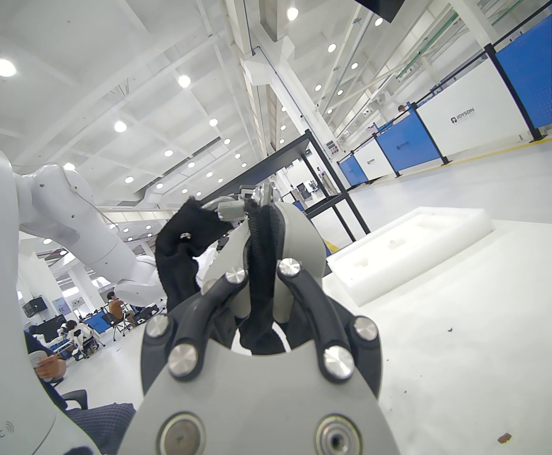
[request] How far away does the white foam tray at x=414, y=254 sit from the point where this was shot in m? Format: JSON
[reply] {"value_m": 0.38}
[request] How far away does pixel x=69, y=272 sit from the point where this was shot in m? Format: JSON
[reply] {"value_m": 5.53}
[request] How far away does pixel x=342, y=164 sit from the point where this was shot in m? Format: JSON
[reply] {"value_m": 5.92}
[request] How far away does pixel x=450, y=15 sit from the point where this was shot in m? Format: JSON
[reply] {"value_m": 3.48}
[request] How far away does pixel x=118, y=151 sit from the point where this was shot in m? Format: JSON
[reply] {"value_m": 4.76}
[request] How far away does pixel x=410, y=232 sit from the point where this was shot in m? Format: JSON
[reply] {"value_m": 0.46}
